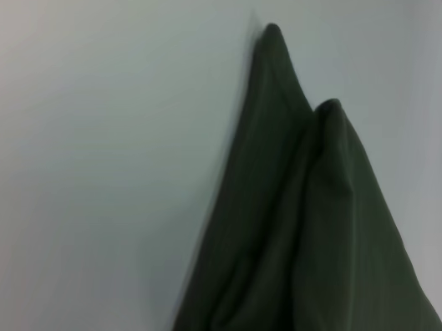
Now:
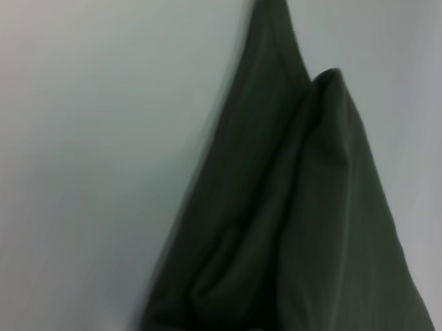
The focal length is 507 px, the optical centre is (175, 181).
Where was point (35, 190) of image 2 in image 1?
[68, 244]
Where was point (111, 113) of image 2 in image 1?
[130, 165]
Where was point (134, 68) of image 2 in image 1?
[149, 121]
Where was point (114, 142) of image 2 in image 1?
[135, 191]
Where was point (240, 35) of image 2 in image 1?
[243, 76]
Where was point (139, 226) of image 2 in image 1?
[161, 265]
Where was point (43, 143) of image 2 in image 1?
[73, 201]
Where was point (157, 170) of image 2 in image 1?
[174, 212]
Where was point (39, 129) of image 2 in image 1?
[69, 188]
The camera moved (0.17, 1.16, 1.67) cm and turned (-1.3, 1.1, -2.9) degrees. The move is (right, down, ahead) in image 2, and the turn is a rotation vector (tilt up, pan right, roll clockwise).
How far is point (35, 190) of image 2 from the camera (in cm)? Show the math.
Same point in image 1: (68, 244)
Lens distortion: small
With the camera's turn undone = (68, 244) rotated by (1.3, -1.1, 2.9) degrees = (55, 227)
Shift in y = 227 - 190 = 37 px
Pixels from centre = 227 - 181 = 46 px
Depth = (focal length * move down - pixels from centre * move ahead) / shift = (507 * 1.16 - 46 * 1.67) / 37 = (588.12 - 76.82) / 37 = 511.3 / 37 = 13.8 cm
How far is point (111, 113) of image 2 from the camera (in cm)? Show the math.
Same point in image 1: (130, 165)
Lens distortion: small
With the camera's turn undone = (130, 165) rotated by (1.3, -1.1, 2.9) degrees = (121, 151)
Shift in y = 151 - 113 = 38 px
Pixels from centre = 151 - 181 = -30 px
Depth = (focal length * move down - pixels from centre * move ahead) / shift = (507 * 1.16 - (-30) * 1.67) / 38 = (588.12 - (-50.1)) / 38 = 638.22 / 38 = 16.8 cm
